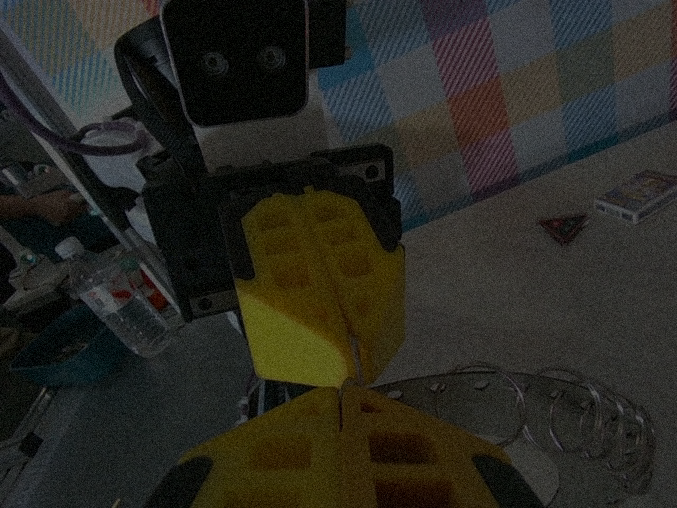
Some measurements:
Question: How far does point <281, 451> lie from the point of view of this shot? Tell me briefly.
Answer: Around 7.3 cm.

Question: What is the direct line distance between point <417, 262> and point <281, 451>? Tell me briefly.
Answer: I'd say 55.9 cm.

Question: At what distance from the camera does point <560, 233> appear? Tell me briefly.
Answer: It's about 53.3 cm away.

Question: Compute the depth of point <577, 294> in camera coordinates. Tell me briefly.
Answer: Somewhere near 45.5 cm.

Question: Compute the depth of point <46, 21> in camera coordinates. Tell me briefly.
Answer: Somewhere near 55.3 cm.

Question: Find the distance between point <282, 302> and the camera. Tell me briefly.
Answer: It's about 10.8 cm away.

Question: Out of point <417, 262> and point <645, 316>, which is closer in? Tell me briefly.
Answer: Point <645, 316>.

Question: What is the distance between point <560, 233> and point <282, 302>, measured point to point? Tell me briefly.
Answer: They're about 52.5 cm apart.

